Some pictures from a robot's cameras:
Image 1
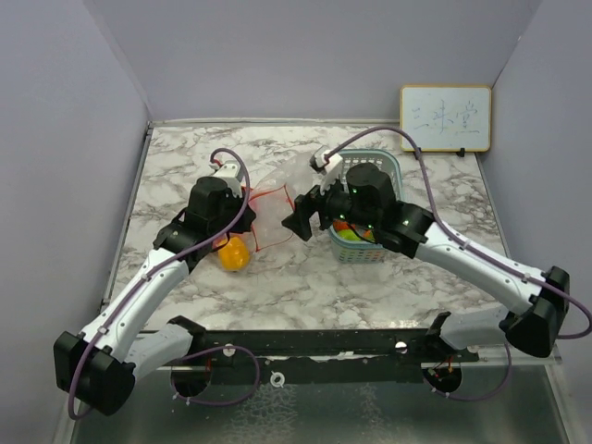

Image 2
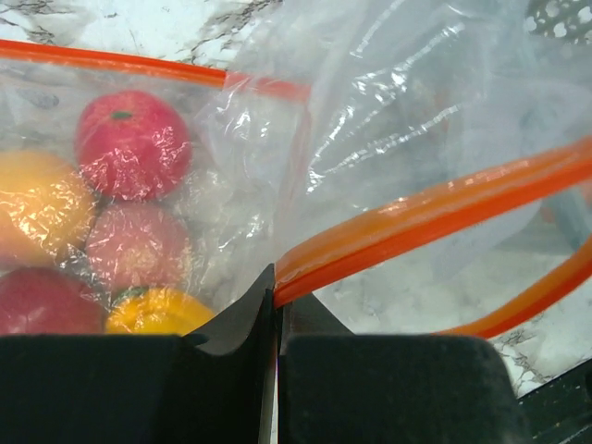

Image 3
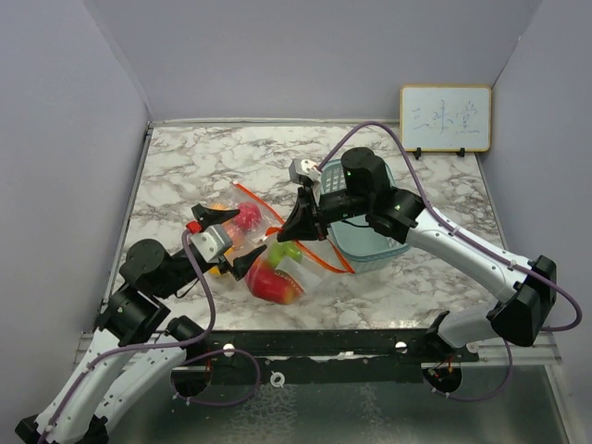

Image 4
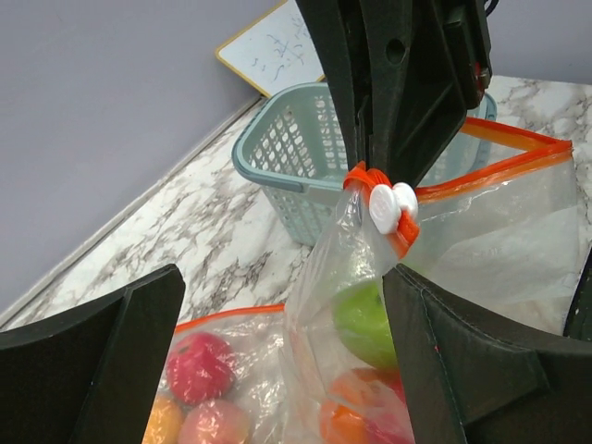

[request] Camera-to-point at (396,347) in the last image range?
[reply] 133 mm
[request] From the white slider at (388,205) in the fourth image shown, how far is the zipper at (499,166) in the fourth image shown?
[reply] 100 mm
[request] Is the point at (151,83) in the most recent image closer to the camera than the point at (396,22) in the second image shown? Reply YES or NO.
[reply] NO
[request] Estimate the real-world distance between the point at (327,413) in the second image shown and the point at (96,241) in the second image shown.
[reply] 244 mm
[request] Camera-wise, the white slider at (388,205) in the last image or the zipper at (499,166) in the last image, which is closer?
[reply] the white slider
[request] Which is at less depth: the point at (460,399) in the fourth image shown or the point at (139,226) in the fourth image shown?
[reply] the point at (460,399) in the fourth image shown
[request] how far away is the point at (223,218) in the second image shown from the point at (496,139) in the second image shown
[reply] 278 mm
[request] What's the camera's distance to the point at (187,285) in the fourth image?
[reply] 566 mm
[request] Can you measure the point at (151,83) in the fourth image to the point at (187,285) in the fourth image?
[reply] 415 mm
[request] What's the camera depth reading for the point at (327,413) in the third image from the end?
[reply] 29 mm
